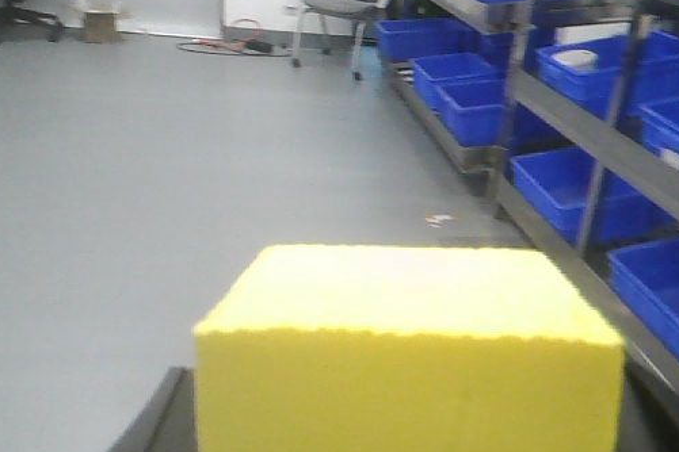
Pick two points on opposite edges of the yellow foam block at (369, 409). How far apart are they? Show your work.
True size: about 5.0 cm
Edge pixels: (195, 409), (618, 409)
Size in the image = 618 - 195 = 423 px
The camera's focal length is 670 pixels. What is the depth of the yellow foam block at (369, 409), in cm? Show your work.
Distance = focal length * true size / size in the image = 670 * 5.0 / 423 = 7.9 cm
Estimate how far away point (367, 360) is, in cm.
7.6
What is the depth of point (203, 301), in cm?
181.6
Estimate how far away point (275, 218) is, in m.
2.251
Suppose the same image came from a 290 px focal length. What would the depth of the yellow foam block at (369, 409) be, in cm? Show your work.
Distance = focal length * true size / size in the image = 290 * 5.0 / 423 = 3.4 cm
